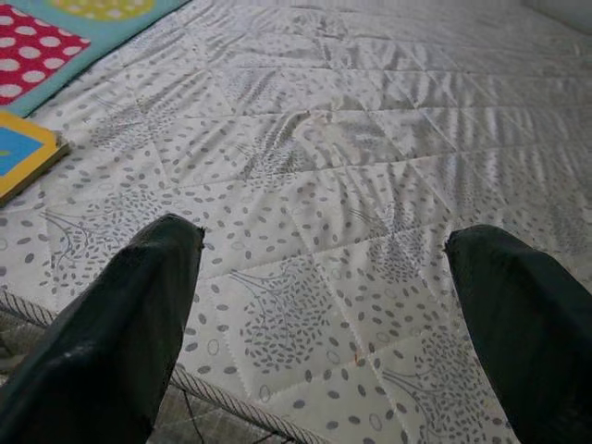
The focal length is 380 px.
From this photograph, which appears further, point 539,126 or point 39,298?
point 539,126

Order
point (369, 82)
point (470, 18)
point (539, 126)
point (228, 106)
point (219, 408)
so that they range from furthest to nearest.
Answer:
1. point (470, 18)
2. point (539, 126)
3. point (369, 82)
4. point (228, 106)
5. point (219, 408)

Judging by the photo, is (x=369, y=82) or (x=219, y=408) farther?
(x=369, y=82)

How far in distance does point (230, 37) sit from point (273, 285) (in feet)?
1.251

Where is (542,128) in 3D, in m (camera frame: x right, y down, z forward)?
(0.416, -0.155, 0.637)

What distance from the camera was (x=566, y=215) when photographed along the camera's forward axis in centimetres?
49.5

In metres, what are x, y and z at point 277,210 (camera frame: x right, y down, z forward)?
(-0.016, -0.009, 0.358)

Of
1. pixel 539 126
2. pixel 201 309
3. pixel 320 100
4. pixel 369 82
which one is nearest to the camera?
pixel 201 309

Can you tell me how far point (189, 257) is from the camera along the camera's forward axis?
0.089 metres

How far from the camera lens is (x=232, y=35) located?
529 millimetres

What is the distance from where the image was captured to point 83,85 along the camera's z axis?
390mm

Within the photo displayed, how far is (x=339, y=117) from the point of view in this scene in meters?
0.479

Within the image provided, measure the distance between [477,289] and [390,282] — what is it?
26.2 centimetres

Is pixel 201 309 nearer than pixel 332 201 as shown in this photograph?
Yes

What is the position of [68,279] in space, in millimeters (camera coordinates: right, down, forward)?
(-159, 42, 267)

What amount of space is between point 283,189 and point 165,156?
0.117 m

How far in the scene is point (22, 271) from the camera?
0.262 meters

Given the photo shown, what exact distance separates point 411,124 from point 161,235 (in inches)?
19.41

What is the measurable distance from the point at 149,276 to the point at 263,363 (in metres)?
0.221

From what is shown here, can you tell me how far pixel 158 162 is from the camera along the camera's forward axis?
0.354 metres

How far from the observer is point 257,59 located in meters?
0.510

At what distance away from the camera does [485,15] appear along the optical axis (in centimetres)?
93.2

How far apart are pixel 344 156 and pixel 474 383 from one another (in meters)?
0.256
